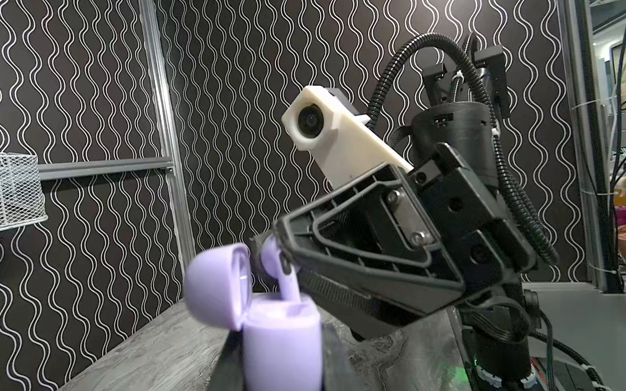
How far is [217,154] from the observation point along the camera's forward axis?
87.2 centimetres

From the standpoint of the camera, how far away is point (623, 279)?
0.62 meters

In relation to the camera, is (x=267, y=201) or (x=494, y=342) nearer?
(x=494, y=342)

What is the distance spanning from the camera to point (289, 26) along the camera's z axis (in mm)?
734

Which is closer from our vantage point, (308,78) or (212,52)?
(308,78)

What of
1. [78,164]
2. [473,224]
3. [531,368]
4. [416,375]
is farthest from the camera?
[78,164]

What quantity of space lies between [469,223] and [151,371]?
0.64 meters

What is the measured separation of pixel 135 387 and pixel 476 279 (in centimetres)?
61.7

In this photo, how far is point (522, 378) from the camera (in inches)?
15.97

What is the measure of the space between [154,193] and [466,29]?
89.9 centimetres

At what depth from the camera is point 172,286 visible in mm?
887

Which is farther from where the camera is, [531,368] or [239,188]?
[239,188]

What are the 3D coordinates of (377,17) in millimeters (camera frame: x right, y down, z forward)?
(148, -393, 677)

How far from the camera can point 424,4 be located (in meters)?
0.65

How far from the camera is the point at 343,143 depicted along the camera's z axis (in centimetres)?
18.8

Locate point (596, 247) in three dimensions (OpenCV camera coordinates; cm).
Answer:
(54.6, 9.1, 63.1)

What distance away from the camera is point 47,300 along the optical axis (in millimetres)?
564

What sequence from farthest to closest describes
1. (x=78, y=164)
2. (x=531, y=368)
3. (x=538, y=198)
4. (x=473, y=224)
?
(x=538, y=198), (x=78, y=164), (x=531, y=368), (x=473, y=224)

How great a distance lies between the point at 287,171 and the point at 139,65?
21.75 inches

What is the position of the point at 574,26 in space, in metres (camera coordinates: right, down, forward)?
(0.488, -0.300, 0.579)

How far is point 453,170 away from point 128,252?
0.84 meters

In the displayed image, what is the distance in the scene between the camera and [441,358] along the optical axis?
504mm

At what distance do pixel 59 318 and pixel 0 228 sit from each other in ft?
0.90
